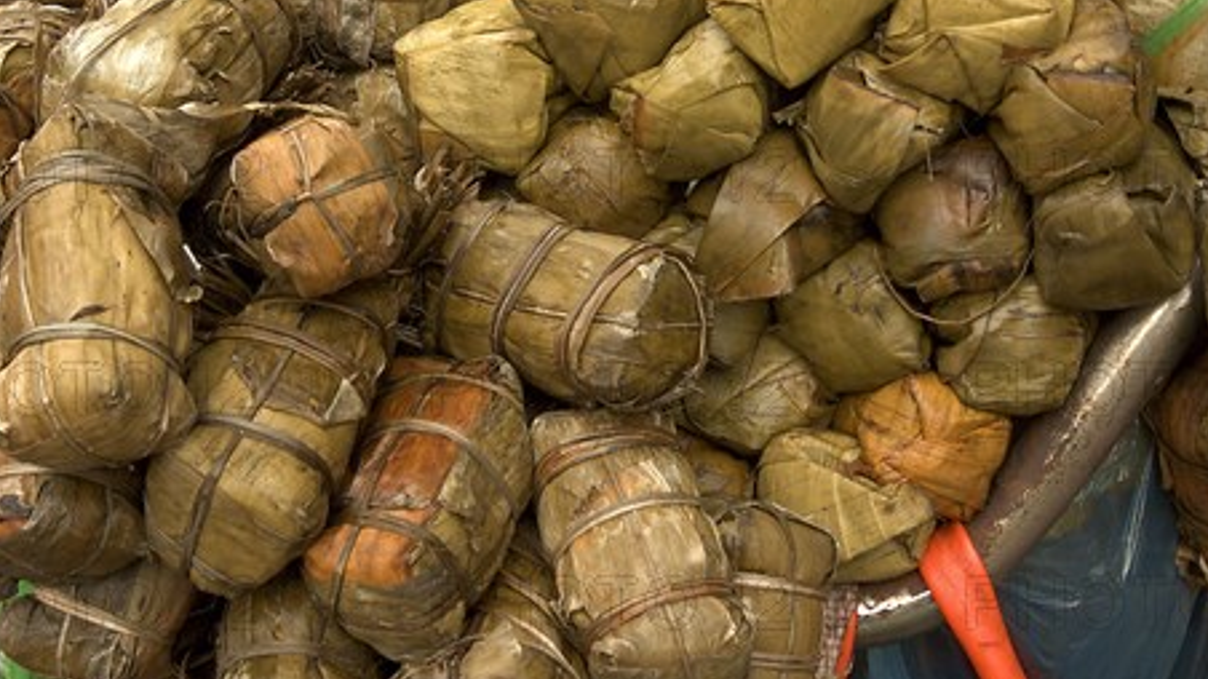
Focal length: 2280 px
In this image, the depth of the banana leaf wrapped parcel at (92, 300) is roughly 88.1 cm.
